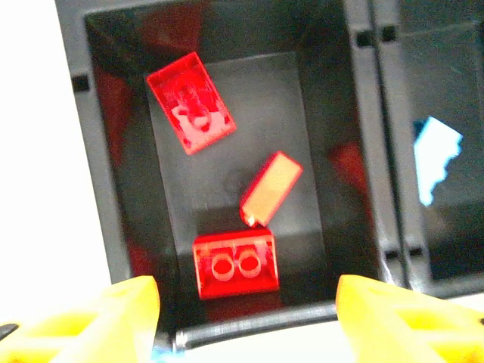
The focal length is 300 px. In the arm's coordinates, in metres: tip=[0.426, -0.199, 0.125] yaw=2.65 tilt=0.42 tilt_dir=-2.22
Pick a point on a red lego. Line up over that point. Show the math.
Red lego: pixel (236, 264)
Where the gripper would land: (237, 234)
Offset right in the picture ~ -0.001 m
Offset up in the picture ~ -0.017 m
Picture right, in the arm's axes = (cos(yaw), sin(yaw)) = (cos(2.65), sin(2.65)) = (-0.882, 0.472)
Picture up, in the arm's axes = (-sin(yaw), cos(yaw)) = (-0.472, -0.882)
Move = offset right * picture right + offset up * picture up = -0.001 * (-0.882, 0.472) + (-0.017) * (-0.472, -0.882) = (0.009, 0.015) m
Target = tip + move = (0.426, -0.199) + (0.009, 0.015) = (0.435, -0.184) m
Distance to move = sqrt(0.009**2 + 0.015**2) = 0.017 m
Lined up already (within 0.02 m)? 0.017 < 0.02, so yes
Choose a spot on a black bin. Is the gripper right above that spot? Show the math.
Black bin: pixel (291, 64)
Where the gripper would land: (237, 234)
Offset right in the picture ~ 0.036 m
Offset up in the picture ~ 0.105 m
Picture right, in the arm's axes = (cos(yaw), sin(yaw)) = (cos(2.65), sin(2.65)) = (-0.882, 0.472)
Picture up, in the arm's axes = (-sin(yaw), cos(yaw)) = (-0.472, -0.882)
Move = offset right * picture right + offset up * picture up = 0.036 * (-0.882, 0.472) + 0.105 * (-0.472, -0.882) = (-0.081, -0.076) m
Target = tip + move = (0.426, -0.199) + (-0.081, -0.076) = (0.345, -0.275) m
Distance to move = sqrt((-0.081)**2 + (-0.076)**2) = 0.111 m
Lined up (within 0.02 m)? 0.111 >= 0.02, so no
